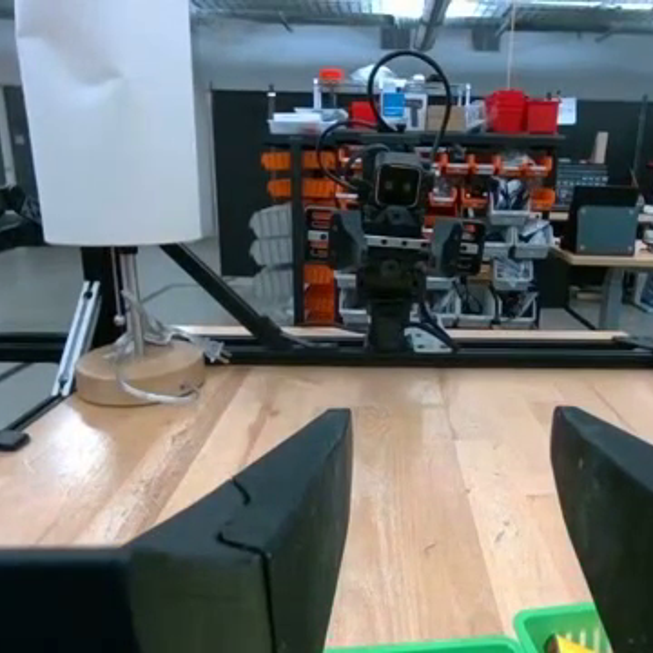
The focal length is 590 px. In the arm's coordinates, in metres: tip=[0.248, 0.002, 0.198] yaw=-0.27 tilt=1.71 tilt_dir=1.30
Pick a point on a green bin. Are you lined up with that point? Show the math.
Green bin: at (570, 623)
Spot straight below the gripper: below the image
Error right in the image: about 0.072 m
Error up in the image: about 0.128 m
Image right, in the arm's axes = (cos(yaw), sin(yaw)) = (cos(-0.27), sin(-0.27)) = (0.964, -0.267)
Image up, in the arm's axes = (-sin(yaw), cos(yaw)) = (0.267, 0.964)
Move = error right * image right + error up * image up = 0.072 * (0.964, -0.267) + 0.128 * (0.267, 0.964) = (0.104, 0.104) m
Target = tip + move = (0.248, 0.002) + (0.104, 0.104) = (0.352, 0.106) m
Length of the move = sqrt(0.104^2 + 0.104^2) = 0.147 m
Lined up (within 0.02 m)? 0.147 >= 0.02, so no
